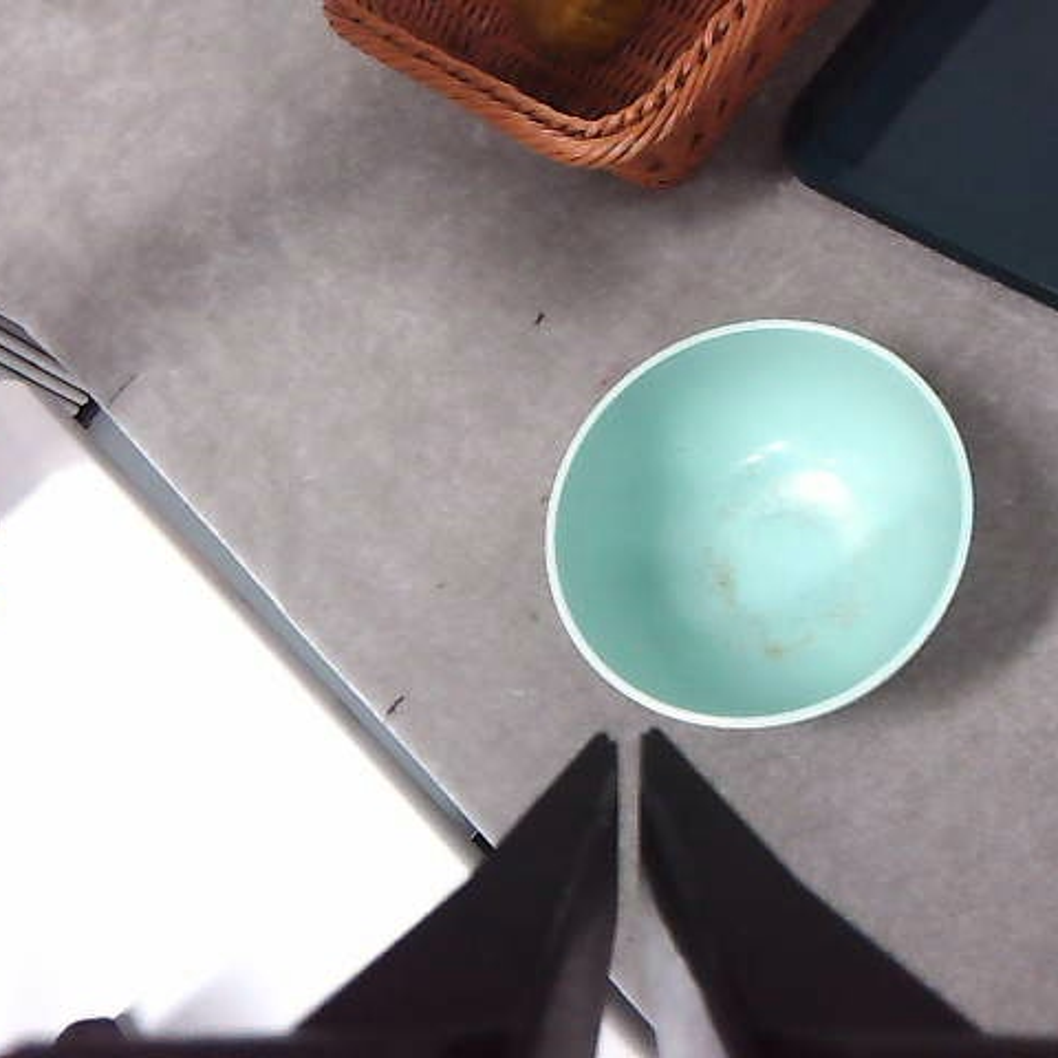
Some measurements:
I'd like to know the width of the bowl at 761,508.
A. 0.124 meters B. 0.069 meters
A.
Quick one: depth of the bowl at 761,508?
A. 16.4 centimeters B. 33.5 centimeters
B.
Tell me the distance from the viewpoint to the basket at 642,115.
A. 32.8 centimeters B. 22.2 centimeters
A.
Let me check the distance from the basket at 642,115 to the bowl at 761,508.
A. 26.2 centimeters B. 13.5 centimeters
B.
